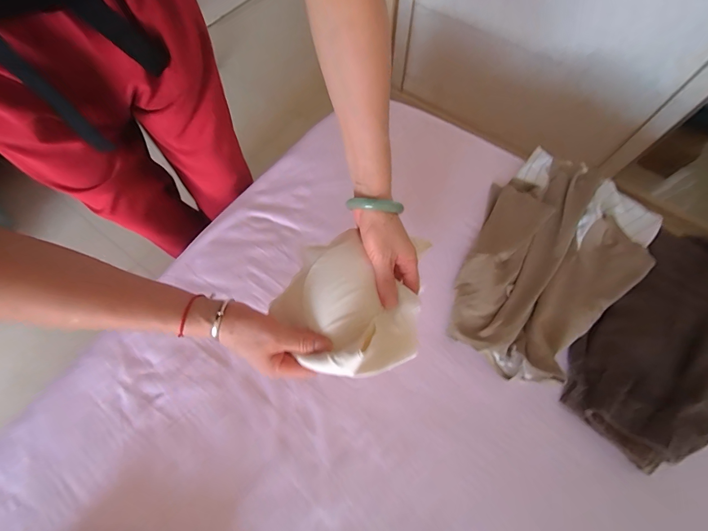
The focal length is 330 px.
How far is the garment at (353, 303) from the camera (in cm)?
35.5
